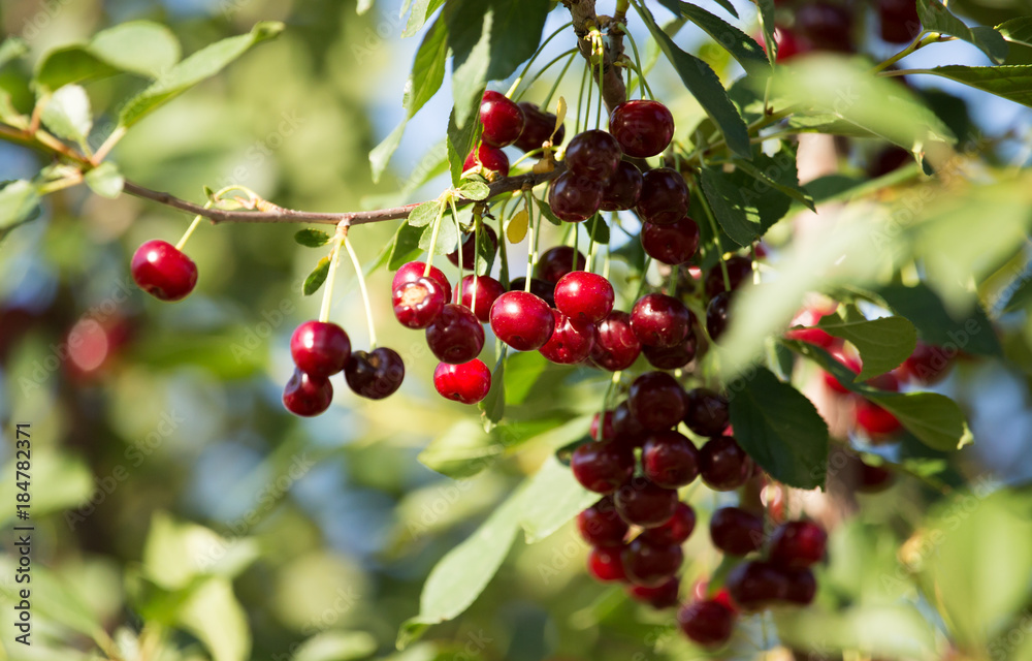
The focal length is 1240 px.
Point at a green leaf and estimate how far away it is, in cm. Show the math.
Pixel: (907, 406)
Edges: (785, 344), (971, 441)
Span in pixels = sqrt((971 - 785)**2 + (441 - 344)**2) = 210 px
Real span ~ 6.6 cm
Distance = focal length * real span / span in pixels = 1240 * 6.6 / 210 = 39.0 cm
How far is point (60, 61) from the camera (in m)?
0.388
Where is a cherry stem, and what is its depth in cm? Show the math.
Pixel: (362, 289)
Edges: (346, 227), (376, 347)
Span in pixels = sqrt((376 - 346)**2 + (347 - 227)**2) = 124 px
Real span ~ 3.4 cm
Distance = focal length * real span / span in pixels = 1240 * 3.4 / 124 = 34.0 cm
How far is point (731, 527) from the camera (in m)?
0.437
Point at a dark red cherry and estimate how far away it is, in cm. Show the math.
Pixel: (163, 271)
Edges: (133, 253), (192, 288)
Span in pixels = sqrt((192 - 133)**2 + (288 - 253)**2) = 69 px
Real span ~ 2.0 cm
Distance = focal length * real span / span in pixels = 1240 * 2.0 / 69 = 35.9 cm
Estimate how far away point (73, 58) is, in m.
0.390
